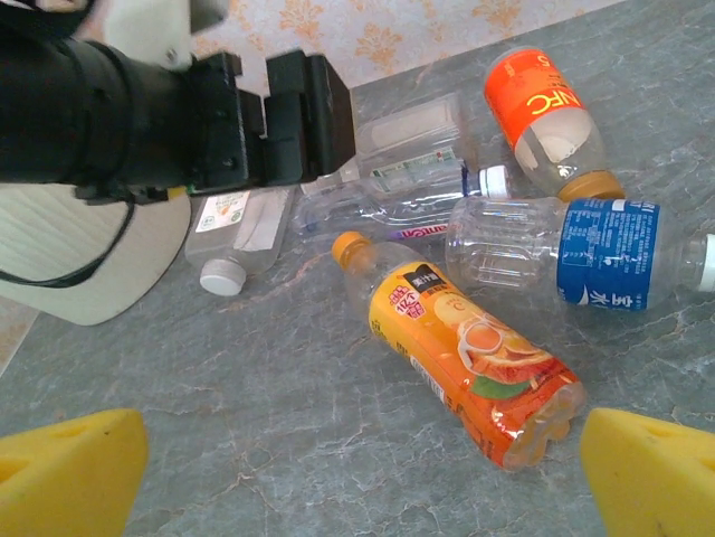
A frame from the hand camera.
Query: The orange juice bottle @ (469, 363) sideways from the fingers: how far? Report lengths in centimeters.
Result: It comes to 5.7 centimeters to the right.
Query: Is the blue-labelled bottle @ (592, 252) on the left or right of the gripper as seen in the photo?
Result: Going by the photo, right.
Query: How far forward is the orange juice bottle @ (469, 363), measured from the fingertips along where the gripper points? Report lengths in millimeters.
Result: Something like 119 millimeters.
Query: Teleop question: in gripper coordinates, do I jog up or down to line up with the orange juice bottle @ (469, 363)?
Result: Move down.
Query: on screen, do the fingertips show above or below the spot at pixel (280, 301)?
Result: The fingertips appear below the spot at pixel (280, 301) in the shot.
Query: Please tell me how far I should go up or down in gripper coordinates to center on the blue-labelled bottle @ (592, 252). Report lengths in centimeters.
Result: You'd move 2.5 centimeters down.
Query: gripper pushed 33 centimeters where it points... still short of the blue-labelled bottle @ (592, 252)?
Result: No.
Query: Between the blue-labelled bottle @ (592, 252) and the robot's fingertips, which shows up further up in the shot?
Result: In the shot, the blue-labelled bottle @ (592, 252) appears further up.
